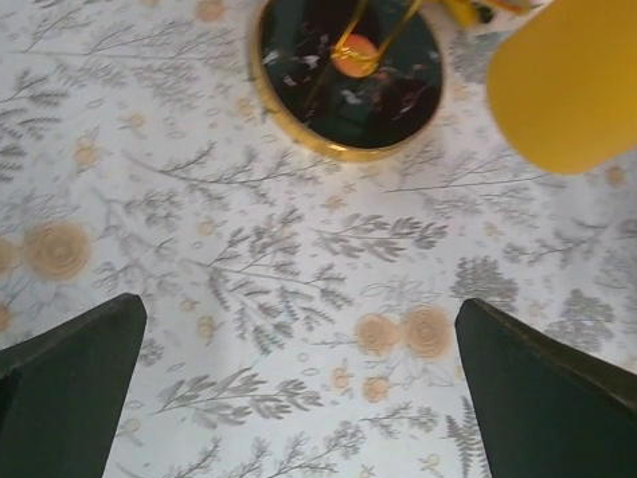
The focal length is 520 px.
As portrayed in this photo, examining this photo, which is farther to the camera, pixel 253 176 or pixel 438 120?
pixel 438 120

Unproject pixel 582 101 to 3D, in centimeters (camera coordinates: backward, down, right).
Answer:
(-22.3, -5.8, 11.2)

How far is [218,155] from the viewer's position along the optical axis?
0.370 metres

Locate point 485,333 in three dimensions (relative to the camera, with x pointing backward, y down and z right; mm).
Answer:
(-130, 24, 41)

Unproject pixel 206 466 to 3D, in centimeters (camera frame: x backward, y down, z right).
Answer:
(-32.6, 14.4, -7.1)

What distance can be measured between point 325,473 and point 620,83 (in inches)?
11.12

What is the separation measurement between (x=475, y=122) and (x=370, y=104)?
0.342 ft

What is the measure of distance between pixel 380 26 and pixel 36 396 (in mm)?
384

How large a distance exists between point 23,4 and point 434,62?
30.2 centimetres

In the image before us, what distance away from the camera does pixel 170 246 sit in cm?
34.8

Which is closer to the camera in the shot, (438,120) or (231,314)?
(231,314)

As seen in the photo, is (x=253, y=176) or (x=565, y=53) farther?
(x=253, y=176)

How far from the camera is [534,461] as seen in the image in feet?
0.334

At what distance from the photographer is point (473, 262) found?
16.18 inches

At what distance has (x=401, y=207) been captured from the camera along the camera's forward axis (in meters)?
0.403

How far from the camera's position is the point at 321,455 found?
0.348 meters

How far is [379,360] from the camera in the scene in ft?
1.224

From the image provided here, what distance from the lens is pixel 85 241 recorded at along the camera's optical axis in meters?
0.333

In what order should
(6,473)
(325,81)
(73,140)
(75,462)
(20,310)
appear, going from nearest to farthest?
(6,473) → (75,462) → (20,310) → (73,140) → (325,81)

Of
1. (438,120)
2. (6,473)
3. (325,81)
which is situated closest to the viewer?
(6,473)

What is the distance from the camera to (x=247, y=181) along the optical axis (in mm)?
373

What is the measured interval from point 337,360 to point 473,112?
0.776 feet

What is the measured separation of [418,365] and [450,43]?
10.68 inches
